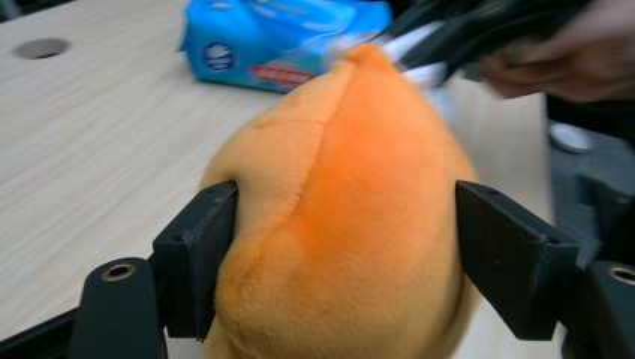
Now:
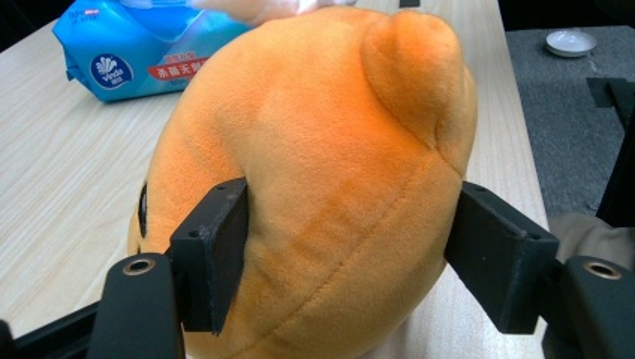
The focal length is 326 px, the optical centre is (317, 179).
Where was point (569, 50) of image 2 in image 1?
[568, 143]
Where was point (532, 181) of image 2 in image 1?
hidden
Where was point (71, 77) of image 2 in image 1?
[182, 49]
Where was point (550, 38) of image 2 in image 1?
[554, 127]
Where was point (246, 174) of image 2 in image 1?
moved
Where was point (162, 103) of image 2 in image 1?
[250, 97]
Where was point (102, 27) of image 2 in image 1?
[229, 21]
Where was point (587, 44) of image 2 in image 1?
[586, 144]
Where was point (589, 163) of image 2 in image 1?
hidden
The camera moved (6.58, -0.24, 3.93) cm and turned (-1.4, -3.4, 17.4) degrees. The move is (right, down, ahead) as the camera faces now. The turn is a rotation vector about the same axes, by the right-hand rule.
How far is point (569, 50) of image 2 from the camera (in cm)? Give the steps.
Match in image 1: (568, 143)
Lens distortion: small
Corrected for the turn = (568, 143) rotated by (1.4, 3.4, -17.4) degrees = (576, 53)
Shift in x = 576 - 569 = 7 px, too small to triangulate
Depth by eye ~ 121.2 cm
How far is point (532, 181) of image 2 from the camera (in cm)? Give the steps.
Match in image 1: hidden, so can't triangulate
Depth by eye ~ 17.7 cm
